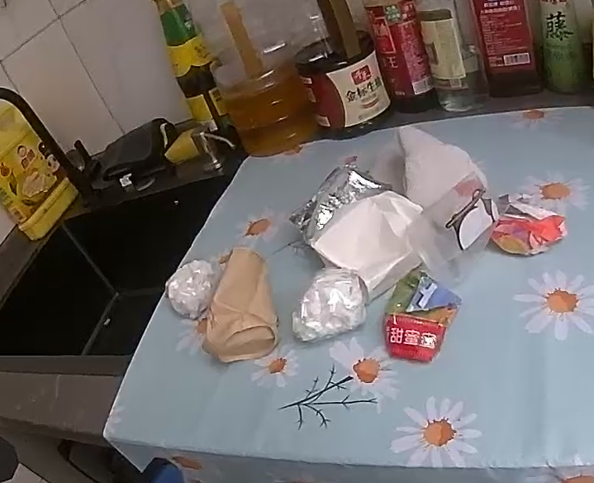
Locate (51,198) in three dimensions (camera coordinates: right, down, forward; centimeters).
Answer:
(-45.0, -9.3, 85.2)

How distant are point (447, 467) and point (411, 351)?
0.288 ft

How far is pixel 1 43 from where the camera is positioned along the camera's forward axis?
31.34 inches

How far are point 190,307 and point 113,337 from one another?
1.543 ft

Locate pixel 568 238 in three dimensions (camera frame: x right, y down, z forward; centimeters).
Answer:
(21.7, -0.8, 36.7)

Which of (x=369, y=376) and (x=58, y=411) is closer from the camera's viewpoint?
(x=369, y=376)

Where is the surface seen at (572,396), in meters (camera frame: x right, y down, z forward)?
(0.168, 0.092, 0.268)

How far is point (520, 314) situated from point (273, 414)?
193 millimetres

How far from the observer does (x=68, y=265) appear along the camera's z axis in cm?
85.8

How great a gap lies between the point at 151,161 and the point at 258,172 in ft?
0.806

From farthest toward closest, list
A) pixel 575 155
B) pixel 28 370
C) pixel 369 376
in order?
pixel 28 370, pixel 575 155, pixel 369 376

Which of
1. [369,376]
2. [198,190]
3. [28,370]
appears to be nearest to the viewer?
[369,376]

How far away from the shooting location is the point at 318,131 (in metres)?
0.673

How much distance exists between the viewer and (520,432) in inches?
10.45

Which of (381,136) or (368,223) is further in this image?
(381,136)

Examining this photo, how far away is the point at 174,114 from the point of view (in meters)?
0.823

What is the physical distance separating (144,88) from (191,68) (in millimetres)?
169

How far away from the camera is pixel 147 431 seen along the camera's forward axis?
1.282 feet

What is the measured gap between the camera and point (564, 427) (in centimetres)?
25.4

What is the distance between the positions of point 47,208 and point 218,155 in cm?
36.6

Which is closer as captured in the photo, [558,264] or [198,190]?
[558,264]

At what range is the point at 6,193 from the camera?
78.5 centimetres

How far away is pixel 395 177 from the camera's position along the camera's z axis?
44.9cm
